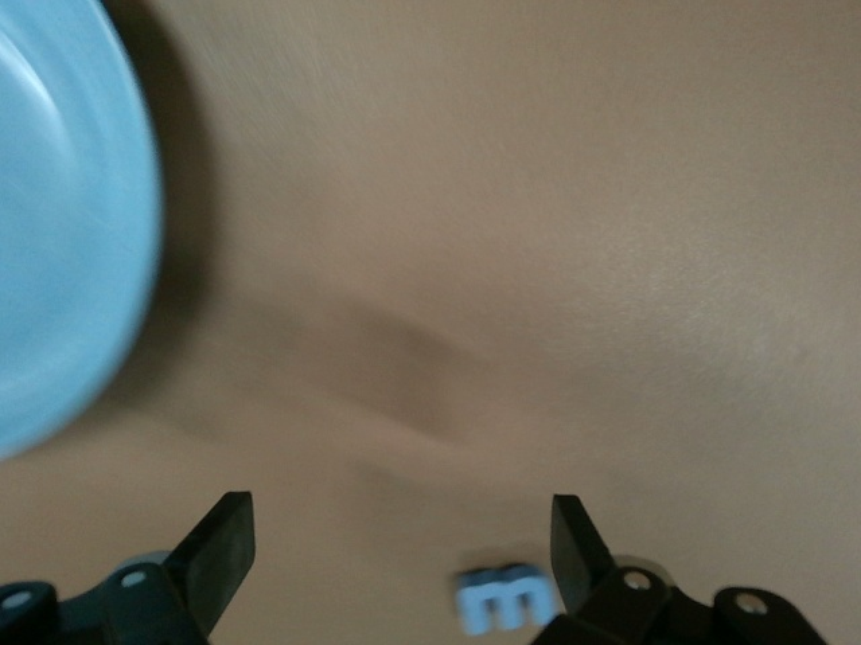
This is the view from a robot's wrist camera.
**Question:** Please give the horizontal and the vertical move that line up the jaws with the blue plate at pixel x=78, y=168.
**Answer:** 4.0 inches to the left, then 4.4 inches up.

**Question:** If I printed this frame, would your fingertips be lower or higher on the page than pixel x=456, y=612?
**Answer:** Higher.

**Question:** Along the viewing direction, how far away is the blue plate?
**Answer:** 6.4 inches.

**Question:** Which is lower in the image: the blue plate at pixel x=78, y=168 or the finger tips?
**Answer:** The finger tips.

